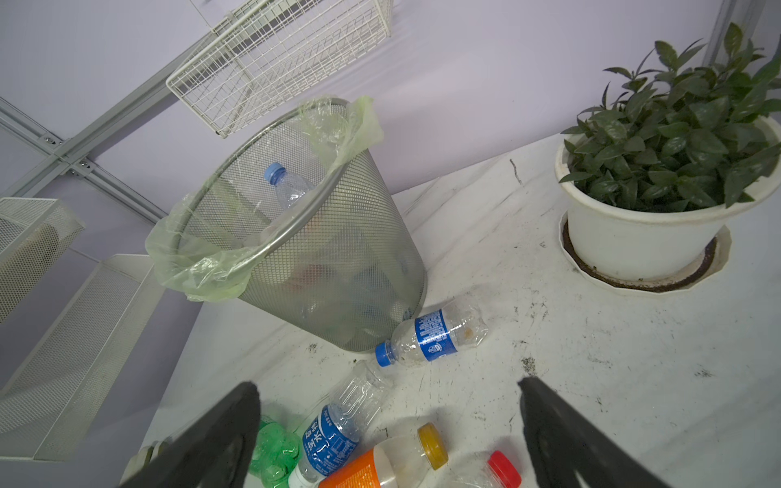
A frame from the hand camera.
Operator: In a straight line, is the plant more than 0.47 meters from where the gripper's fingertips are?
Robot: no
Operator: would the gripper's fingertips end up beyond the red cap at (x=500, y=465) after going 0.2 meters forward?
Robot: yes
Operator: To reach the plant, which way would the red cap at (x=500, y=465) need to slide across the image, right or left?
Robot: right
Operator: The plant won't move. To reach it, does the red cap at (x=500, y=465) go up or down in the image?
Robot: up
